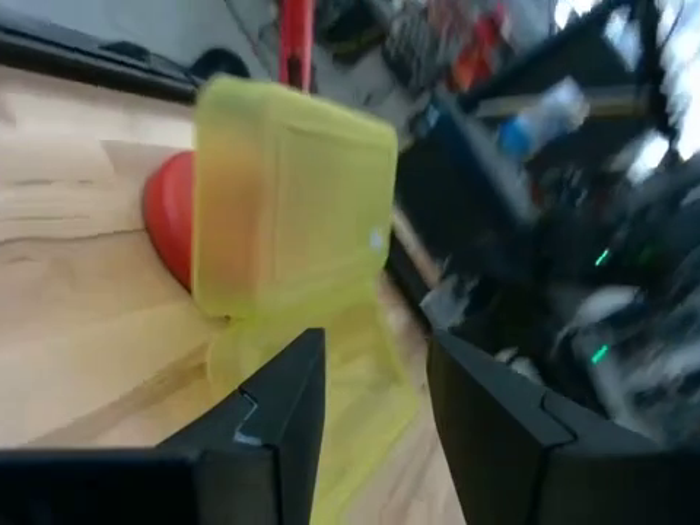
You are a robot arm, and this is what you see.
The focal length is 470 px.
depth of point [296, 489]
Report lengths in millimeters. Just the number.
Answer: 70
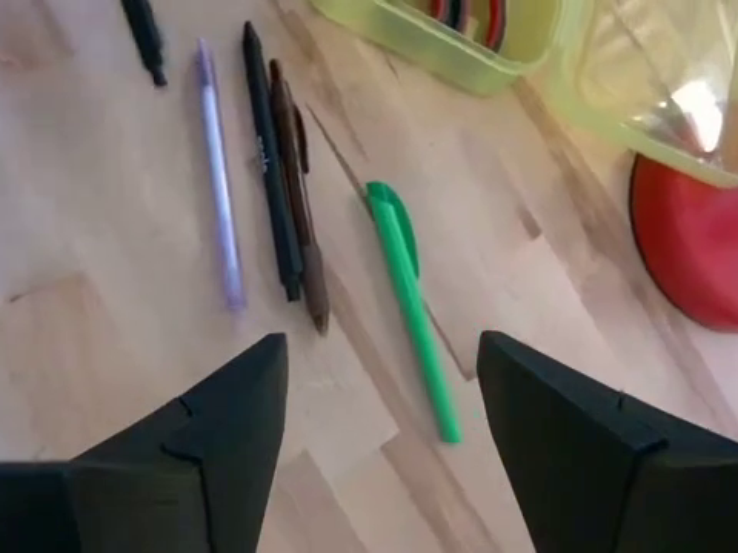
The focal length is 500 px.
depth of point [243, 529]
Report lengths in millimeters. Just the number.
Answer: 74
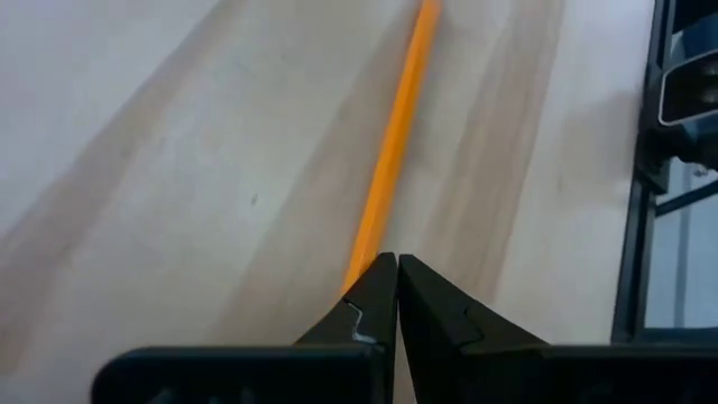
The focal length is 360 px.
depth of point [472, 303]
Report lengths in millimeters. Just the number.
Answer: 72
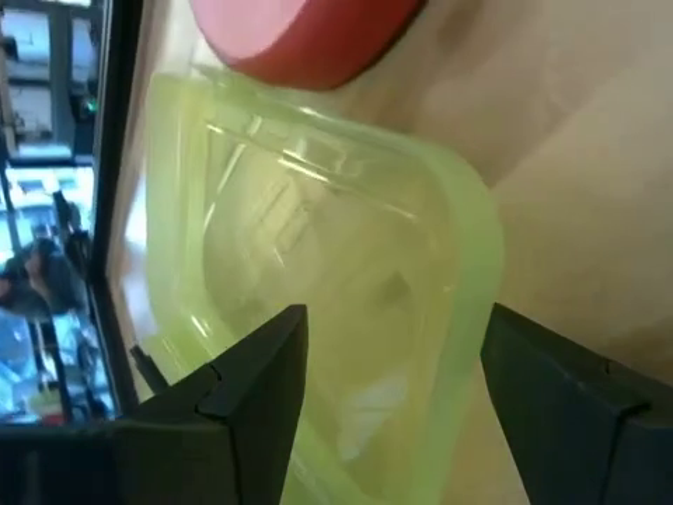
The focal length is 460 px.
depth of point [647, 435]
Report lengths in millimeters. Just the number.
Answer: 51
